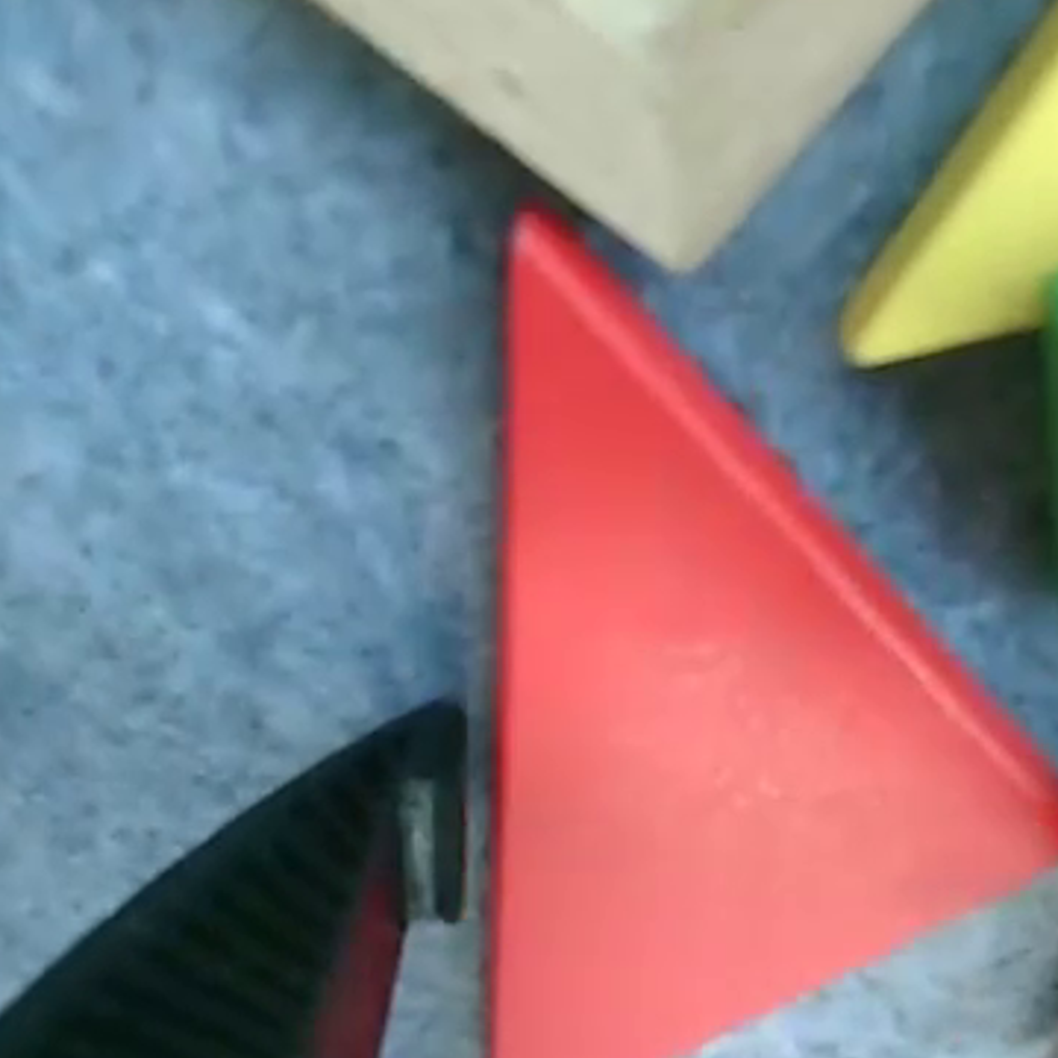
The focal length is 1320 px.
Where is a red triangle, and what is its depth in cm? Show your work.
Location: (759, 783)
Edge pixels: (501, 678), (983, 692)
Apparent span = sqrt((983 - 501)**2 + (692 - 678)**2) = 482 px
True span ~ 3.8 cm
Distance from the camera = focal length * true span / apparent span = 1320 * 3.8 / 482 = 10.4 cm
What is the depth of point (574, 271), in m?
0.09
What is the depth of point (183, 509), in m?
0.11
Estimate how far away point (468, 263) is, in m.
0.10
